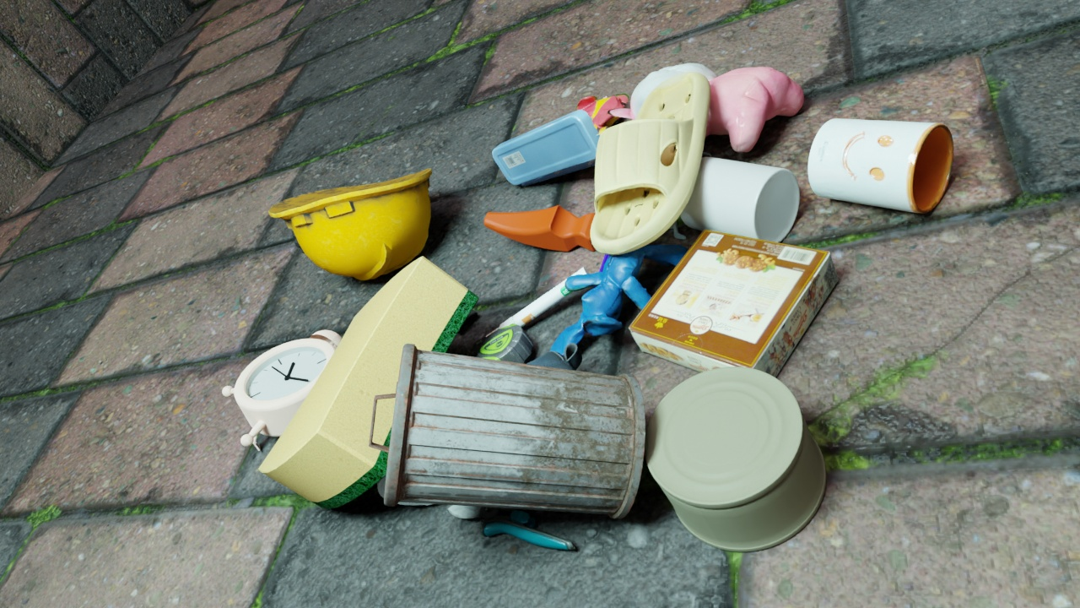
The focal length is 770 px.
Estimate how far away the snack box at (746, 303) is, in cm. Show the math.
Edge pixels: (640, 310), (820, 310)
True size parallel to the image plane: about 17.3 cm
Apparent size = 820 - 640 = 180 px
Depth = focal length * true size / apparent size = 770 * 17.3 / 180 = 74.0 cm
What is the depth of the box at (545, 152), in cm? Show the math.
Edge pixels: (501, 173), (598, 131)
True size parallel to the image plane: about 13.8 cm
Apparent size = sqrt((598 - 501)^2 + (173 - 131)^2) = 106 px
Depth = focal length * true size / apparent size = 770 * 13.8 / 106 = 100.2 cm
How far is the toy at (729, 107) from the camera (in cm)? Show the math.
Edge pixels: (610, 113), (803, 94)
True size parallel to the image plane: about 23.7 cm
Apparent size = sqrt((803 - 610)^2 + (113 - 94)^2) = 194 px
Depth = focal length * true size / apparent size = 770 * 23.7 / 194 = 94.1 cm
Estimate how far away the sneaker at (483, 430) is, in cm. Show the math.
Edge pixels: (387, 450), (561, 450)
True size parallel to the image plane: about 17.1 cm
Apparent size = 561 - 387 = 174 px
Depth = focal length * true size / apparent size = 770 * 17.1 / 174 = 75.7 cm
